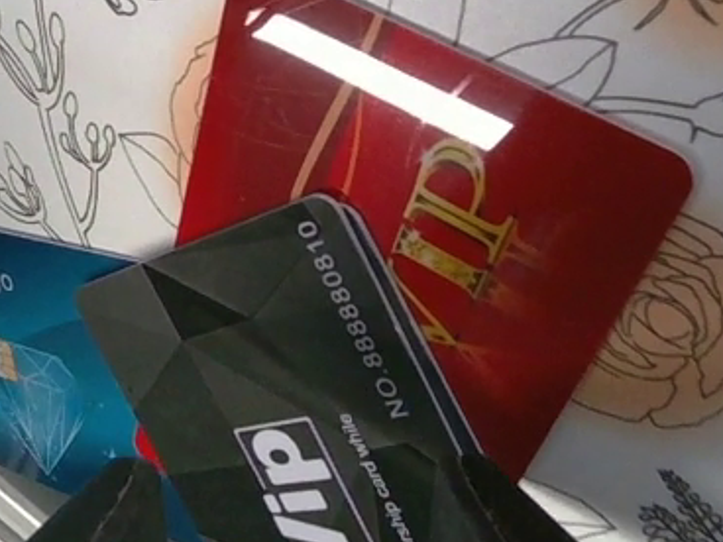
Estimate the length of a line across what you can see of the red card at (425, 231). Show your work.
Real span ≈ 5.5 cm
Endpoints: (199, 118), (614, 326)
Apparent span = sqrt((614 - 199)^2 + (326 - 118)^2) = 464 px
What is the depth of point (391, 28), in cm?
8.9
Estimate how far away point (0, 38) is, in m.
0.124
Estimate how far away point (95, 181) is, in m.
0.124
